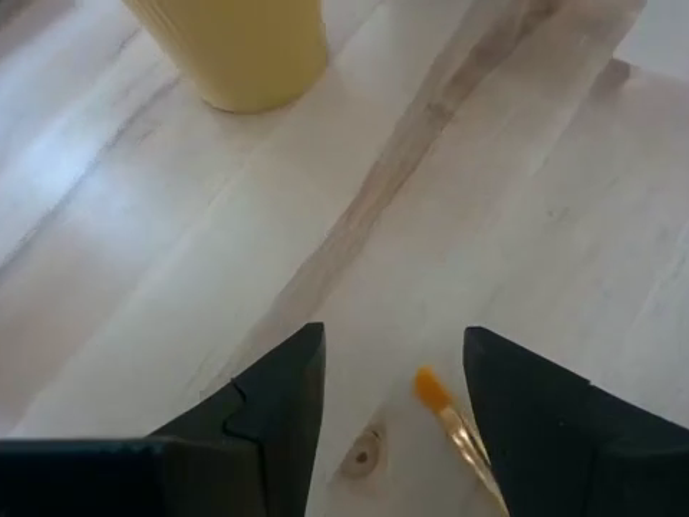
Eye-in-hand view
the spot at (434, 216) depth estimate = 14.5 centimetres
nearest pick (the spot at (666, 319), the spot at (401, 177)) = the spot at (666, 319)
spatial distance the spot at (58, 214) to the spot at (273, 240) = 8.6 centimetres
the spot at (58, 214) or the spot at (418, 425) nearer camera = the spot at (418, 425)
sensor-to-spot at (216, 230) distance = 15.8 centimetres
camera-to-spot at (273, 240) distance = 15.2 centimetres
